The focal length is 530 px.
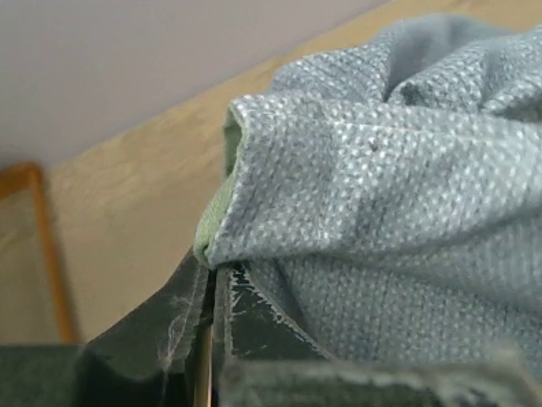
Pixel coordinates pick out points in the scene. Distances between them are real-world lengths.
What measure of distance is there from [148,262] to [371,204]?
20.50 inches

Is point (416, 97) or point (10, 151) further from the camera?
point (10, 151)

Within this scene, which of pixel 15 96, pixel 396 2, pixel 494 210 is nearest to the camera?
pixel 494 210

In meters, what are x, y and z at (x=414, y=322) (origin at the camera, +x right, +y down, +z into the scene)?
(0.035, 0.029, 0.135)

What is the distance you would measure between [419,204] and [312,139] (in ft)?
0.090

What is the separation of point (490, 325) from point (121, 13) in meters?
0.521

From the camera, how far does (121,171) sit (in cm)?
66.7

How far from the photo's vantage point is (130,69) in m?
0.621

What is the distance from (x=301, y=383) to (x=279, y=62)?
0.704m

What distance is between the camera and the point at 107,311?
58.8cm

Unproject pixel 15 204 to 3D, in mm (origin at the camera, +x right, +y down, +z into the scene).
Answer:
(-325, 2, 663)

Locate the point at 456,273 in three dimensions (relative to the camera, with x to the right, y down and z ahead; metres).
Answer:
(0.043, 0.016, 0.126)

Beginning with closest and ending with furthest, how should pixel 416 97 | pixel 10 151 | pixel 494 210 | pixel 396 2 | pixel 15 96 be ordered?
1. pixel 494 210
2. pixel 416 97
3. pixel 15 96
4. pixel 10 151
5. pixel 396 2

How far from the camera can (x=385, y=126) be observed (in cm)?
11.8

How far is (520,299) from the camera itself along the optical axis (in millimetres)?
129

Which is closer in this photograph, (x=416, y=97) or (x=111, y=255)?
(x=416, y=97)

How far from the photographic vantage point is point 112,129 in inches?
27.02

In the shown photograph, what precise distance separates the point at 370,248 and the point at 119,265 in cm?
53.3

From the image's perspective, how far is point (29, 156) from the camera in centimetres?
65.9

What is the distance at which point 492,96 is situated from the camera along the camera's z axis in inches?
5.54

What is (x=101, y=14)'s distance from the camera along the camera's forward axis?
0.541 metres

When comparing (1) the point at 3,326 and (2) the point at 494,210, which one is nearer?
(2) the point at 494,210

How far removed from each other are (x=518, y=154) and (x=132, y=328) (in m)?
0.088
